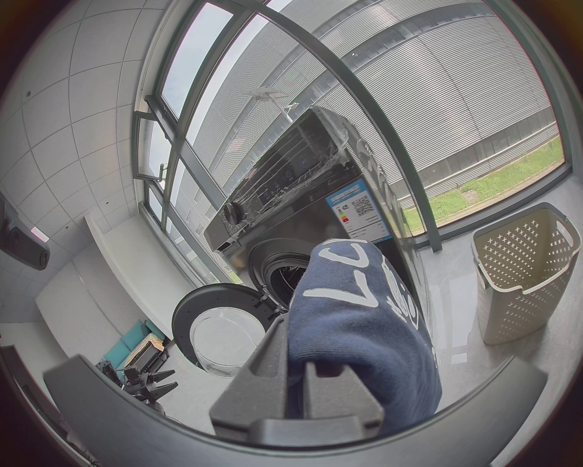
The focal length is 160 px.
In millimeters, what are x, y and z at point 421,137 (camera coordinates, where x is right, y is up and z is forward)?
(694, 512, 612)

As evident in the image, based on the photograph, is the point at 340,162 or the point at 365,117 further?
the point at 365,117

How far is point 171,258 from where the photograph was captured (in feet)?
10.423

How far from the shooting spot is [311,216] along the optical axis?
0.282m

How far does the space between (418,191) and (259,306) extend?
0.900 m

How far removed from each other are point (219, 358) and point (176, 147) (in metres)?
1.883

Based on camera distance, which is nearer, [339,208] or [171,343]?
[339,208]

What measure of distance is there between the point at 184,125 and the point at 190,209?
3.927 ft

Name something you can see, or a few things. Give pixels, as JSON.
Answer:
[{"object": "beige laundry basket", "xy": [522, 268]}]

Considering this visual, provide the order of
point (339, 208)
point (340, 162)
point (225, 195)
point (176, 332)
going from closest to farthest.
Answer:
1. point (340, 162)
2. point (339, 208)
3. point (176, 332)
4. point (225, 195)

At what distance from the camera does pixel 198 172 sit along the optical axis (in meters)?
1.414

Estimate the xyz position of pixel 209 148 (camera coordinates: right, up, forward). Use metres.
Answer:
(-0.800, 0.830, 1.323)

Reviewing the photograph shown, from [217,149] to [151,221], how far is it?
3259 mm

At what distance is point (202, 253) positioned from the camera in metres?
2.553

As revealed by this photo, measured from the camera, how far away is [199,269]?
332.0 cm

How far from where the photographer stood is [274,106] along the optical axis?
864 millimetres

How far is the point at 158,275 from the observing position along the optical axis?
2829mm

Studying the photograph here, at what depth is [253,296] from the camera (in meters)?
0.539
